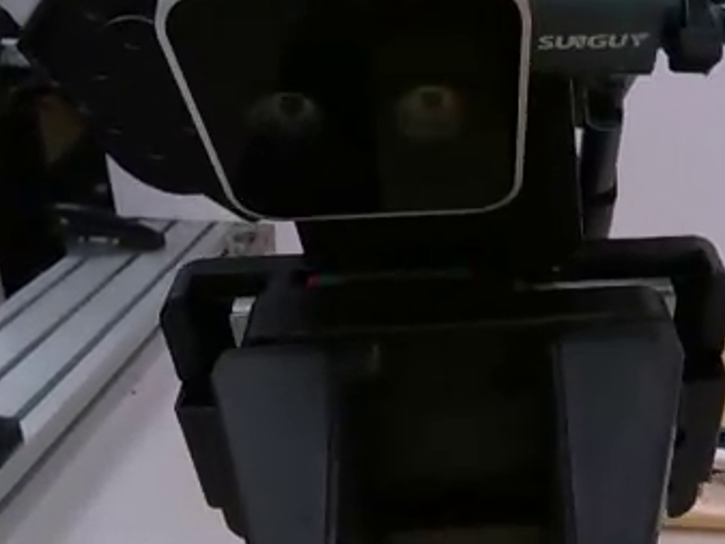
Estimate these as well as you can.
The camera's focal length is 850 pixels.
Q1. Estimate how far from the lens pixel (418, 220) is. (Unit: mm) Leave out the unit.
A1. 154

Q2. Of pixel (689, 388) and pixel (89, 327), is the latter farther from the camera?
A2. yes

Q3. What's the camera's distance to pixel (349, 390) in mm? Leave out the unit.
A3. 139

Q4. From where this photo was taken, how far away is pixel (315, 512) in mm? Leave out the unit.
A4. 118

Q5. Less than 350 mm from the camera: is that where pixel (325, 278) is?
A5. yes

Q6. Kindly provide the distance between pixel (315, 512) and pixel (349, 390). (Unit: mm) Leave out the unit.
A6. 26

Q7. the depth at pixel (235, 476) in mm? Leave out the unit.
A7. 124

